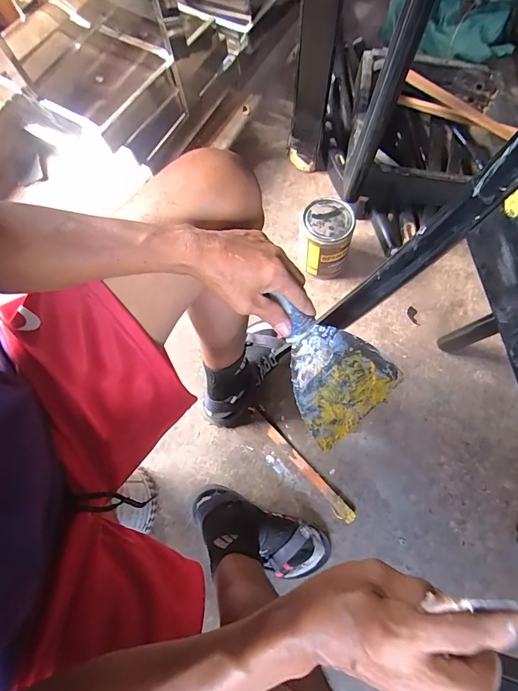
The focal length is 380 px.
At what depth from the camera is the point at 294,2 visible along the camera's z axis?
3.224 feet

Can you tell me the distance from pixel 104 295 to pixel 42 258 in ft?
0.202

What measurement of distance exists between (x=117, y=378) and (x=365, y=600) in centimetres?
30.1

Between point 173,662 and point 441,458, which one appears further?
point 441,458

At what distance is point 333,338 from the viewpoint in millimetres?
399

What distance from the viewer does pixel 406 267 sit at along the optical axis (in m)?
0.360

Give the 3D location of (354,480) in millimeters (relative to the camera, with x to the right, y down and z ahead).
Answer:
(177, 249, 676)

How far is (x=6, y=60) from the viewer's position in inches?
28.40

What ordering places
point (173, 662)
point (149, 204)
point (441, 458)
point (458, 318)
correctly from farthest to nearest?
point (458, 318) > point (441, 458) > point (149, 204) > point (173, 662)

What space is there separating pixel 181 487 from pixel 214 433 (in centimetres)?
11.1

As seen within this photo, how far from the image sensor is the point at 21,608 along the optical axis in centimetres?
28.1

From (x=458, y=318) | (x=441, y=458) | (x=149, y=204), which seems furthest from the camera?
(x=458, y=318)

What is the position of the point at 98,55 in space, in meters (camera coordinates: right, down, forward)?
(-0.420, -0.768, 1.093)

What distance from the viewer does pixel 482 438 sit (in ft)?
2.219

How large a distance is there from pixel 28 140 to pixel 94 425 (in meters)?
0.896

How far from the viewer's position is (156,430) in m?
0.471

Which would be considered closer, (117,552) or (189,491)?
(117,552)

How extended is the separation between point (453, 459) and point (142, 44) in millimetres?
1231

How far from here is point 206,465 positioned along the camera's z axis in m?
0.711

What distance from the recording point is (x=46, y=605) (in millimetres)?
307

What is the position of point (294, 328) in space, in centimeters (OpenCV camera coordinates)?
(3.8, -1.5, 38.7)

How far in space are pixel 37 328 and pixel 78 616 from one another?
25.6cm

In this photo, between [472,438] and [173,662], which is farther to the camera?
[472,438]
